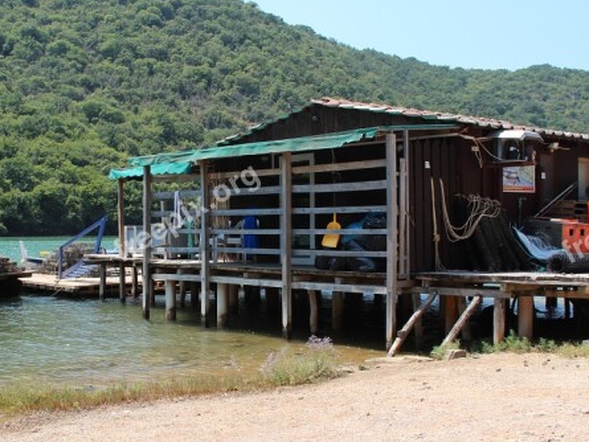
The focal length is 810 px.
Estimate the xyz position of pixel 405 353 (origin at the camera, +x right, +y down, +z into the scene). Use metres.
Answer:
(1.92, 2.32, 14.28)

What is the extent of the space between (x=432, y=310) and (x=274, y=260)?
13.8 ft

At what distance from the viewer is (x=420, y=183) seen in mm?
14736

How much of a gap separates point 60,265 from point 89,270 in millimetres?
1106

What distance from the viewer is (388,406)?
8.39m

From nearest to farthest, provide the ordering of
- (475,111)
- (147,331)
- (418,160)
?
(418,160)
(147,331)
(475,111)

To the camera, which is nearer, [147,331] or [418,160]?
[418,160]

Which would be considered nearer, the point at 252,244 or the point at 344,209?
the point at 344,209

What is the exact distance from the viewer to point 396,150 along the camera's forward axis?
572 inches

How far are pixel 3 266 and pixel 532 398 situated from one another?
22.0 meters

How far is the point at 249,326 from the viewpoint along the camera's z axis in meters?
18.6

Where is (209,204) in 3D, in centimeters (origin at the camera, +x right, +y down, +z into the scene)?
(-190, -37, 1804)

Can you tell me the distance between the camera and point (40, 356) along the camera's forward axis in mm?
14856

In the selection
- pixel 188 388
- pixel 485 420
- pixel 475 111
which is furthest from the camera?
pixel 475 111

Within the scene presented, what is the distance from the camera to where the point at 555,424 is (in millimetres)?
7118

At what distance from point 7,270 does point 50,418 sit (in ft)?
62.0

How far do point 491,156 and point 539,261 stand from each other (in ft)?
7.30

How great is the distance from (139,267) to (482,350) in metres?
14.6

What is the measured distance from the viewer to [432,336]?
639 inches

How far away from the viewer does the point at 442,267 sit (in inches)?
591

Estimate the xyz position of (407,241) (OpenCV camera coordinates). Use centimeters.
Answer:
(193, 36, 1431)

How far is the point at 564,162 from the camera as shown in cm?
1743

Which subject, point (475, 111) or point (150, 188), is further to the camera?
point (475, 111)
